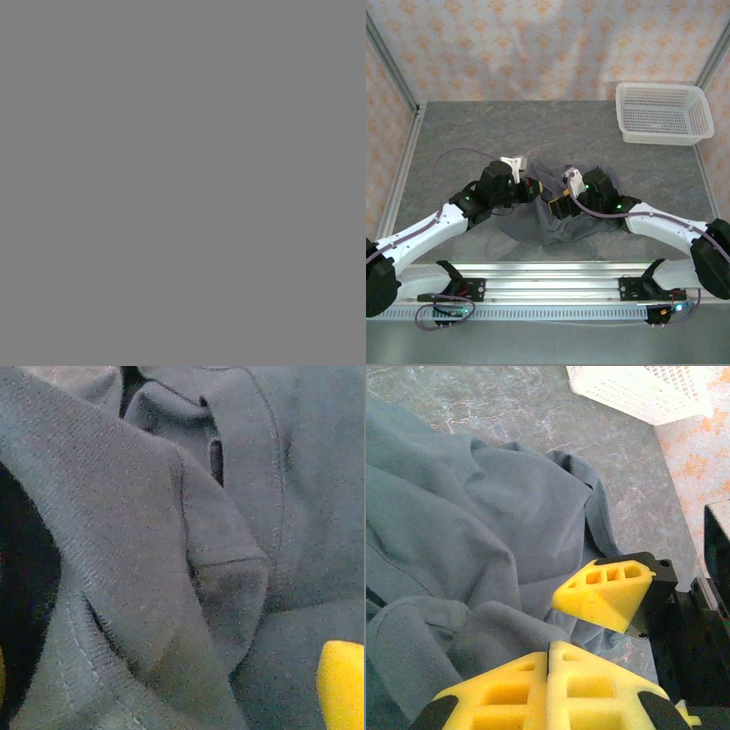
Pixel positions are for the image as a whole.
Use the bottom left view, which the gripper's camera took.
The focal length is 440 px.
Input: I need to point straight at the t-shirt located at x=337, y=488. How much left/right, how much up/down? Reply in plain English.
Output: For the TCP to aim directly at the t-shirt located at x=337, y=488, the required in-plane correction is 7 cm to the right and 0 cm up.
Input: Along the approach vector, what's the offset from the TCP to the t-shirt located at x=337, y=488? Reply in plain English.
Output: The forward offset of the t-shirt located at x=337, y=488 from the gripper's fingertips along the gripper's axis is 9 cm.
